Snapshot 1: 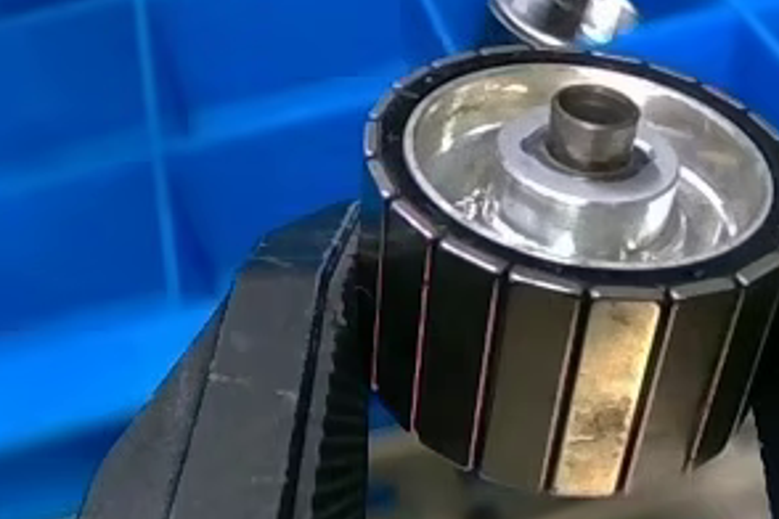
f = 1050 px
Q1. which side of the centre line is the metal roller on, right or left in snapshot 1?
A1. right

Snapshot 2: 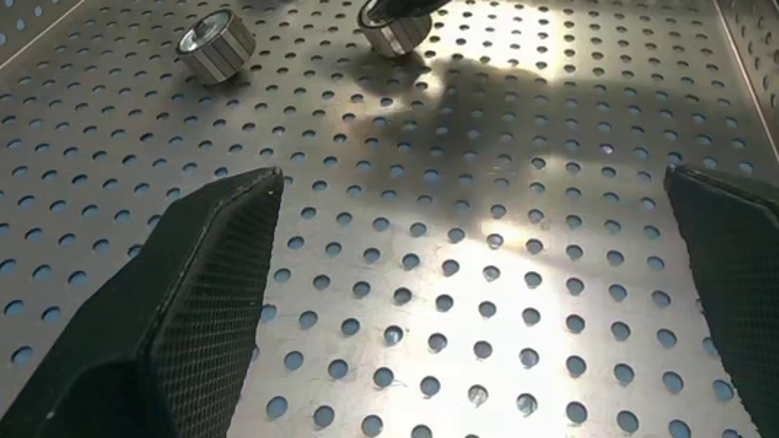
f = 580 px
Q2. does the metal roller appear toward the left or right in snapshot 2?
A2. left

